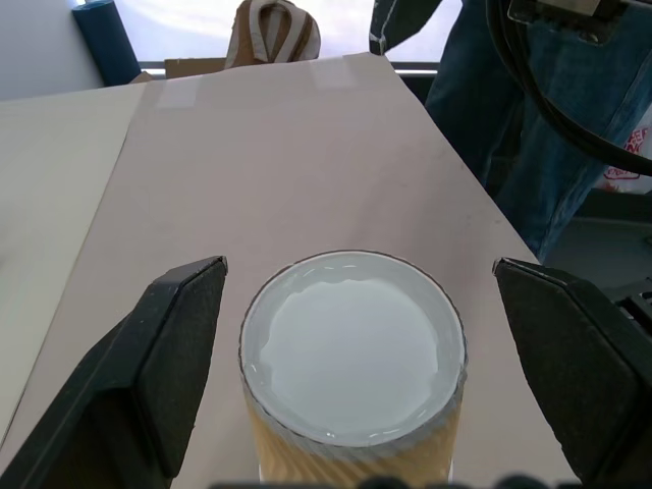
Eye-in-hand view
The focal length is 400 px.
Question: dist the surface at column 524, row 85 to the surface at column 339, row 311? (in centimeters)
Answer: ~17.0 cm

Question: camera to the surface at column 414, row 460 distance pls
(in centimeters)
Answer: ~7.5 cm

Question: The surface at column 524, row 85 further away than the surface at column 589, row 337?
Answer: yep

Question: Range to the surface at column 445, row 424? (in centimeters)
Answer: ~7.5 cm

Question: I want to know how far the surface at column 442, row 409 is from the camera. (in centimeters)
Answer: ~7.2 cm

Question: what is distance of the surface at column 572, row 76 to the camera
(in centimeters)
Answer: ~64.7 cm

